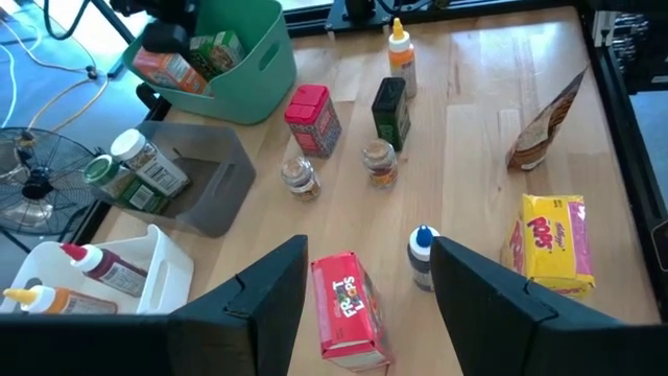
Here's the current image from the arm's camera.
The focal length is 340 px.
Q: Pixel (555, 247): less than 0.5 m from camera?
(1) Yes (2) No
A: 1
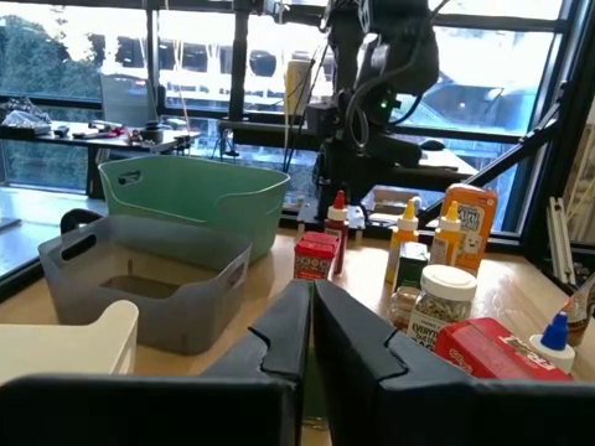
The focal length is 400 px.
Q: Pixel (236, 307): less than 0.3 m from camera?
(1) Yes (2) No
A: 2
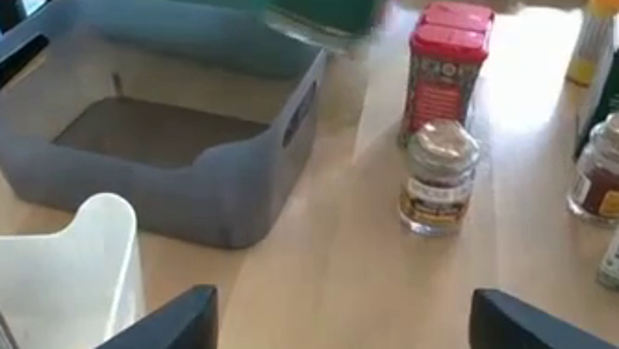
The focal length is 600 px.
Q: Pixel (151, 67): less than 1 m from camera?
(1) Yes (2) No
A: 1
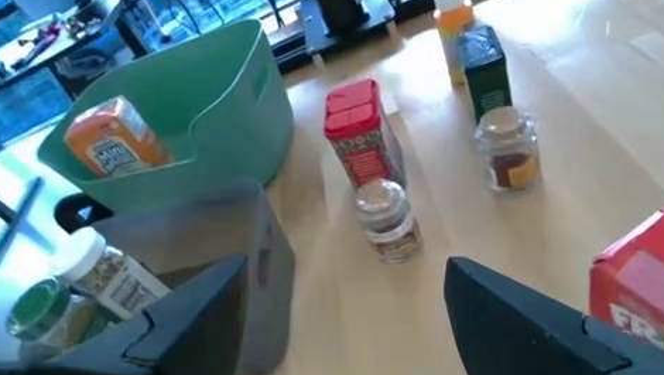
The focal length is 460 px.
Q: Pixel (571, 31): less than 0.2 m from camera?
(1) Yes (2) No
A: 2
